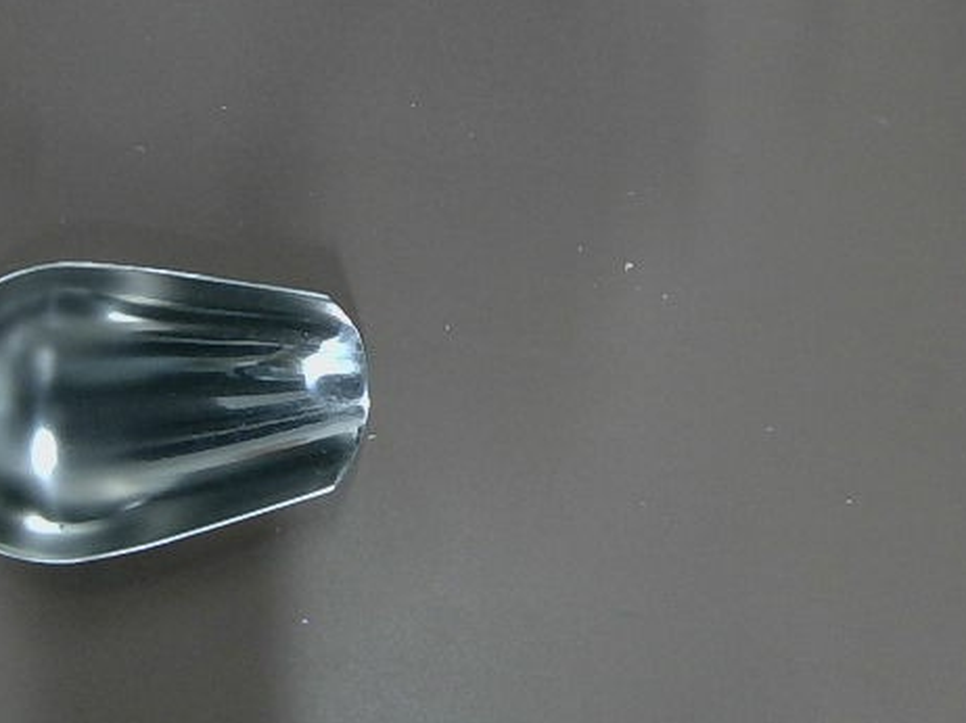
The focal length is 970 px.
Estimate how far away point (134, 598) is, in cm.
35.3
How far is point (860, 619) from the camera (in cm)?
36.0
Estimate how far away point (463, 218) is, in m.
0.358
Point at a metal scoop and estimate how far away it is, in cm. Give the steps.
Position in the image: (99, 410)
Edges: (62, 264), (62, 561)
Apparent size = 561 - 264 = 297 px
Actual size: about 9.7 cm
Distance from the camera = focal length * actual size / apparent size = 970 * 9.7 / 297 = 31.7 cm
